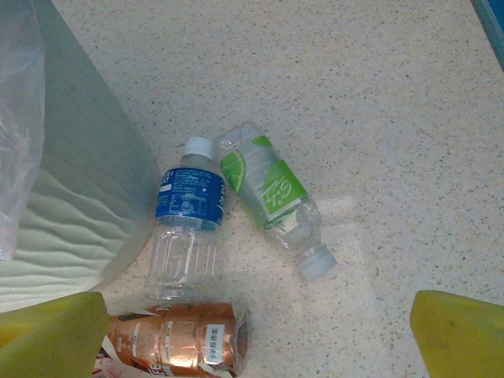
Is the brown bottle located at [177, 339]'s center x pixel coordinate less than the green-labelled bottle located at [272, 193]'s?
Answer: yes
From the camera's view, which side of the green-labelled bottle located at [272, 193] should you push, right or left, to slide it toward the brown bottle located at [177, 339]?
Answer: right
